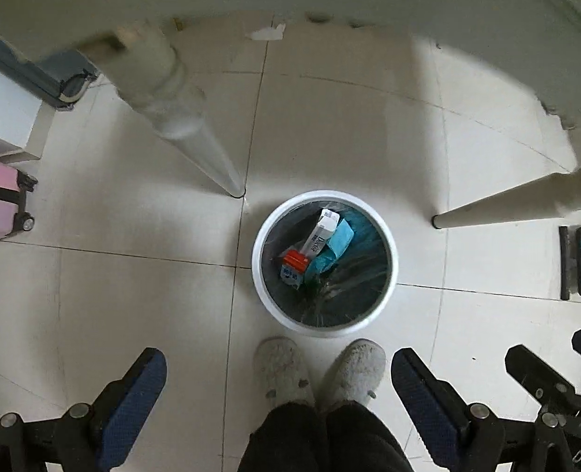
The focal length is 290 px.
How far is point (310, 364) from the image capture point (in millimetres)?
694

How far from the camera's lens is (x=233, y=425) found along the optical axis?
667 mm

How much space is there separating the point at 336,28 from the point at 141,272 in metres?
0.999

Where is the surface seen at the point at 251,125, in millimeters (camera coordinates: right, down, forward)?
(-103, -308, 753)

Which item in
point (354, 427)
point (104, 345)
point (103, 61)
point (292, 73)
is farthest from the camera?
point (292, 73)

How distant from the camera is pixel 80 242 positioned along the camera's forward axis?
0.693 metres

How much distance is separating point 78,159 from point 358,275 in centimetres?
89.6

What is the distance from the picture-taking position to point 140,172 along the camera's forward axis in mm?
722

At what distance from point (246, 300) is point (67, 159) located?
758mm

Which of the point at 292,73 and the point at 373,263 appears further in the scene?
the point at 292,73

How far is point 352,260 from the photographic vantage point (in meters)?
0.601

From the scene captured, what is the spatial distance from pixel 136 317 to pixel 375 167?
30.52 inches

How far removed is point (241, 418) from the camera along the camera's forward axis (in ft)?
2.201

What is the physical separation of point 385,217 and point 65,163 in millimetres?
1010

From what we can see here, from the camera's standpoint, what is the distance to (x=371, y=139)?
0.758 metres

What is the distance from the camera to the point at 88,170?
717 millimetres

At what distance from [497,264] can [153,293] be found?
3.377ft

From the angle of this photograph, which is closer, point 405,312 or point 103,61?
point 103,61

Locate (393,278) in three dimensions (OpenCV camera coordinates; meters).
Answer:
(0.179, 0.069, 0.471)

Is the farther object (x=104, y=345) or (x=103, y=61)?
(x=104, y=345)

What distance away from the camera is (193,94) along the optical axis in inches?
9.74

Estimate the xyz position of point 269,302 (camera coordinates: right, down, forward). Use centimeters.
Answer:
(-3.5, 11.0, 46.6)

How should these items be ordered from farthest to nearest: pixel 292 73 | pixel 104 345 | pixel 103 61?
pixel 292 73
pixel 104 345
pixel 103 61
